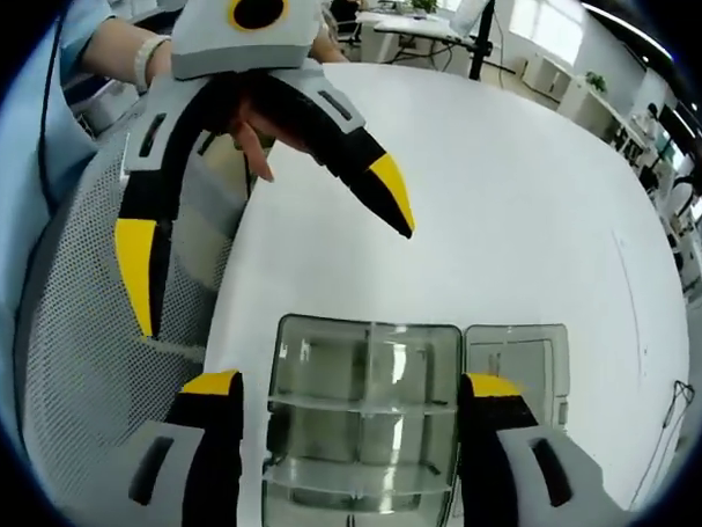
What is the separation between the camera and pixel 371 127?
308 mm

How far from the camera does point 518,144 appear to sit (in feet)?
1.022

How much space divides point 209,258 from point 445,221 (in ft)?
0.795

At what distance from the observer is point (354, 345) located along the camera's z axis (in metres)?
0.180

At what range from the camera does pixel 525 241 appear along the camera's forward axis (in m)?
0.222

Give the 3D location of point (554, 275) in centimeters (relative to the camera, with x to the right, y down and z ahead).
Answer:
(22.7, 1.2, 20.3)

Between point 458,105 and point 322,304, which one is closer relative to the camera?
point 322,304

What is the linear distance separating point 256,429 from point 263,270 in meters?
0.138

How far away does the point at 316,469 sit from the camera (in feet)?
0.438

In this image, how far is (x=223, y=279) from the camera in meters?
0.208

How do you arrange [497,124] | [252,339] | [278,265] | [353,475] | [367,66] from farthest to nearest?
[367,66] → [497,124] → [278,265] → [252,339] → [353,475]

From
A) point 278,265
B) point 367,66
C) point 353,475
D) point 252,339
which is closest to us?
point 353,475

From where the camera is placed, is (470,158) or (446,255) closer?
(446,255)

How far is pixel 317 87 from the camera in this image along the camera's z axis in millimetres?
110

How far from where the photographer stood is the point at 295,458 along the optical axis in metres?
0.138

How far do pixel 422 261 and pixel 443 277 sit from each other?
0.94 inches

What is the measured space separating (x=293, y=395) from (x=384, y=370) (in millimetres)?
72

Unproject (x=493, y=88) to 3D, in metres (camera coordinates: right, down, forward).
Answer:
(0.374, -0.462, 0.438)

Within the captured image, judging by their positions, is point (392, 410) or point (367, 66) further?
point (367, 66)

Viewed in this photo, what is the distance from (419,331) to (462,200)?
171 mm

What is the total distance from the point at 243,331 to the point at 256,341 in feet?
0.047

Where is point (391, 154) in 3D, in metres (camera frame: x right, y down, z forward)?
(0.050, -0.135, 0.279)

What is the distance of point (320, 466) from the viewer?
5.32 inches
